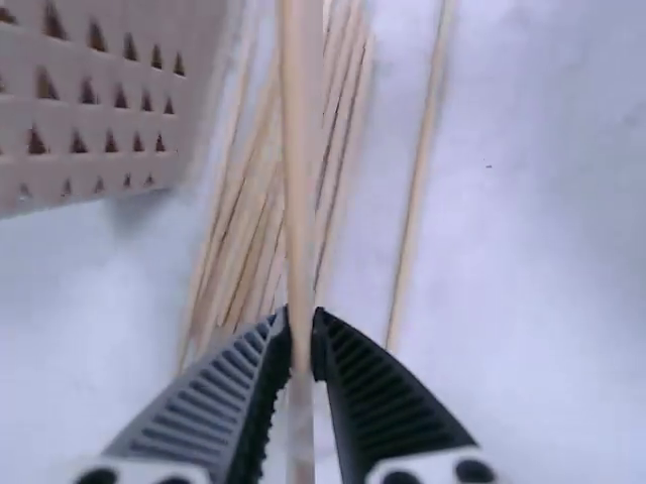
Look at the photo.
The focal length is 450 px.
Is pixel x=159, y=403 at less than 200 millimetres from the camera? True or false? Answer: True.
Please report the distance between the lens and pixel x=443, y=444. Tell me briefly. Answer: Estimated at 82 millimetres.
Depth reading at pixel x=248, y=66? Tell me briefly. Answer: About 202 millimetres.
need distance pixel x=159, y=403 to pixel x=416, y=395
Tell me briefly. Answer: 52 millimetres
